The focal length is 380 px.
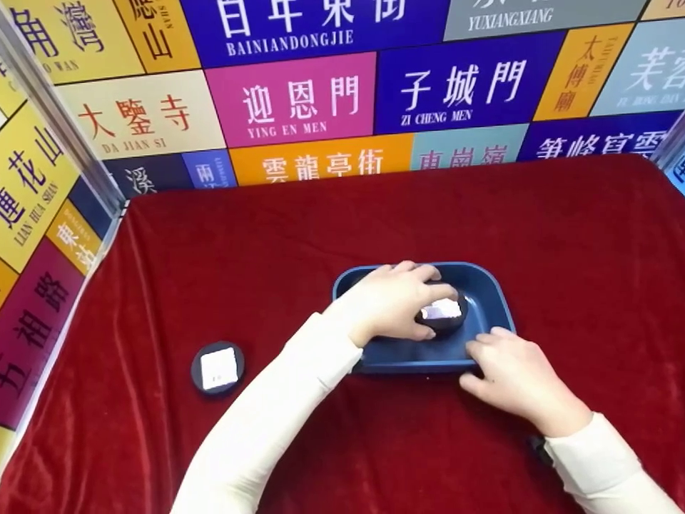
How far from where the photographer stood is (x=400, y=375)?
1.816 ft

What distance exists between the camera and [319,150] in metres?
0.811

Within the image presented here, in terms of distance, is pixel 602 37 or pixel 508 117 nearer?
pixel 602 37

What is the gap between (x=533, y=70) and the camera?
0.718m

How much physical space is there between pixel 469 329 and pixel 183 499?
45.0cm

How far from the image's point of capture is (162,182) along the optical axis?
0.837 metres

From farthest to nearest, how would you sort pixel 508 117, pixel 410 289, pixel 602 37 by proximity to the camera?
pixel 508 117, pixel 602 37, pixel 410 289

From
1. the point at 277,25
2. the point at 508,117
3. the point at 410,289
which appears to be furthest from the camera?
the point at 508,117

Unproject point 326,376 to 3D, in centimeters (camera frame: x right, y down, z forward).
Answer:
(-1.8, 12.7, 39.7)

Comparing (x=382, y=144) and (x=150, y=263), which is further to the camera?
(x=382, y=144)

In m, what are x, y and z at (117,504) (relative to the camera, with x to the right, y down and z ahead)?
(-0.290, 0.319, 0.452)

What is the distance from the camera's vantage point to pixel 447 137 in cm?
81.7

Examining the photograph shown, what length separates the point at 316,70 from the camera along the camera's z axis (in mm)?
679

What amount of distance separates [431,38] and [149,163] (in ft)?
2.008

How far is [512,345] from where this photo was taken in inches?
19.22

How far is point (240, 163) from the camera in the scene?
818mm

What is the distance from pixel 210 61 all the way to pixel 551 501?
808 mm

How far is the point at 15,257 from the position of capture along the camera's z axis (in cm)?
57.8

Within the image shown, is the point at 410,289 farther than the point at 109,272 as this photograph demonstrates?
No

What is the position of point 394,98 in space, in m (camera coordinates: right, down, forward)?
(0.096, -0.301, 0.734)

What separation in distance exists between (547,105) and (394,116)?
29.0 centimetres

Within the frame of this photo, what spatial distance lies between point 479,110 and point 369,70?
0.238 meters

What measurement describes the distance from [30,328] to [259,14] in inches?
25.62
